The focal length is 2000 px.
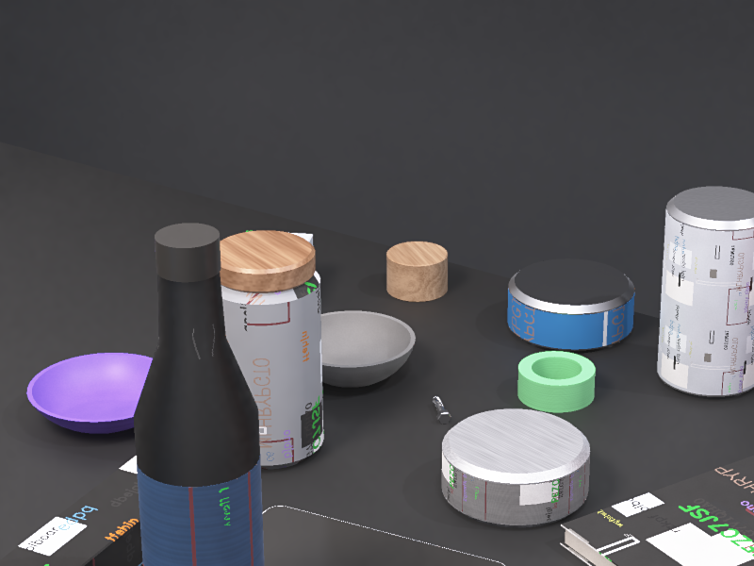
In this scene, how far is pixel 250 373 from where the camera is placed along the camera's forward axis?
3.794ft

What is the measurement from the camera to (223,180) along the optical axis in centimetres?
198.1

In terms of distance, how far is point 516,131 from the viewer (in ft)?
5.76

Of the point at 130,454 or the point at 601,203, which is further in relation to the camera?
the point at 601,203

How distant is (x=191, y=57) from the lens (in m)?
1.95

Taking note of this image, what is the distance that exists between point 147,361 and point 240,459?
1.117 feet

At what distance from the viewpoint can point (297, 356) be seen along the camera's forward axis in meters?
1.16

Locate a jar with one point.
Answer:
[276,338]

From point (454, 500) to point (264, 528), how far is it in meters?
0.11

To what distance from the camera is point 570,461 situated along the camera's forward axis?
1124 mm

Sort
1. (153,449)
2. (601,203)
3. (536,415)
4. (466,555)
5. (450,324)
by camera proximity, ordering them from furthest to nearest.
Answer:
(601,203) → (450,324) → (536,415) → (466,555) → (153,449)

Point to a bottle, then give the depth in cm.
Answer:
[196, 420], 93.2 cm

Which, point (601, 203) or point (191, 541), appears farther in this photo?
point (601, 203)

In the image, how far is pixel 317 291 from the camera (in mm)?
1160

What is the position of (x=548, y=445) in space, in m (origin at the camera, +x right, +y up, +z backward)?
(0.098, -0.093, -1.140)

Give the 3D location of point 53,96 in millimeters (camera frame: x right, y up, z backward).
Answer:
(-337, 194, -2081)

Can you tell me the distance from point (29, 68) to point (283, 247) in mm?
996

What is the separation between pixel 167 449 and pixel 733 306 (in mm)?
441

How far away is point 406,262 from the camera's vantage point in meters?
1.40
